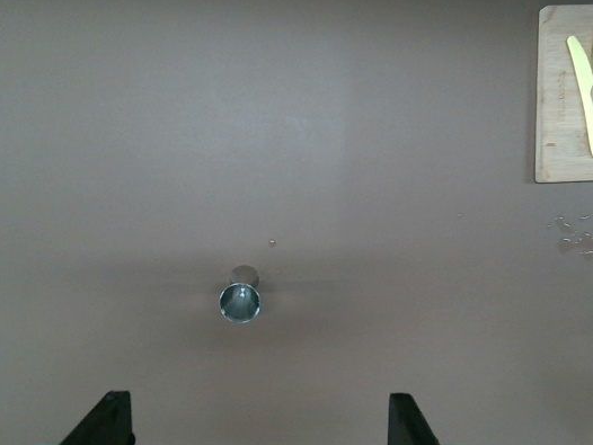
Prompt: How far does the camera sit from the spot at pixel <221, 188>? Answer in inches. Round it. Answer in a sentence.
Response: As far as I can tell, the spot at pixel <221, 188> is 23 in from the camera.

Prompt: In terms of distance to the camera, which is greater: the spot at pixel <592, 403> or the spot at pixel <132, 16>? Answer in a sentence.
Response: Comparing how far the spot at pixel <592, 403> and the spot at pixel <132, 16> are from the camera, the farther is the spot at pixel <592, 403>.

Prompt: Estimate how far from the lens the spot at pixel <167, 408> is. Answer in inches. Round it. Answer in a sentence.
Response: Seen from the camera, the spot at pixel <167, 408> lies at a depth of 24 in.

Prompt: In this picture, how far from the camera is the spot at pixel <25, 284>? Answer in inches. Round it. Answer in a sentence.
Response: The range from the camera to the spot at pixel <25, 284> is 23 in.

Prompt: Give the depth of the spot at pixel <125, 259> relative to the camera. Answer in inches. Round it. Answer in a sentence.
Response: From the lens, the spot at pixel <125, 259> is about 23 in away.

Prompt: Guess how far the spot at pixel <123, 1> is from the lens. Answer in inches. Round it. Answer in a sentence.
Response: Along the camera's viewing axis, the spot at pixel <123, 1> is 22 in out.

